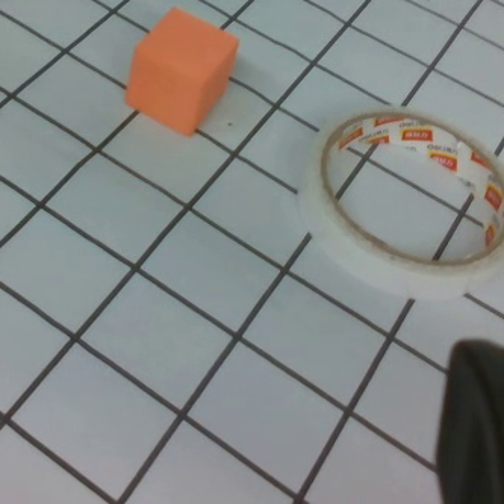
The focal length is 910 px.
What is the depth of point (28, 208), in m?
0.384
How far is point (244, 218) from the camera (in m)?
0.398
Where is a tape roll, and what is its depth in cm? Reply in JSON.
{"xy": [400, 273], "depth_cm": 37.7}
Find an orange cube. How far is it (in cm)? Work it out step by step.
Pixel: (182, 68)
Edge pixels: (155, 118), (204, 21)
Size in the image = √((204 − 155)² + (118 − 21)²) = 109 px
True size ≈ 5.0 cm
Distance from the camera = focal length × true size ÷ size in the image = 910 × 5.0 ÷ 109 = 41.7 cm
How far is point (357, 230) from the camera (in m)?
0.381
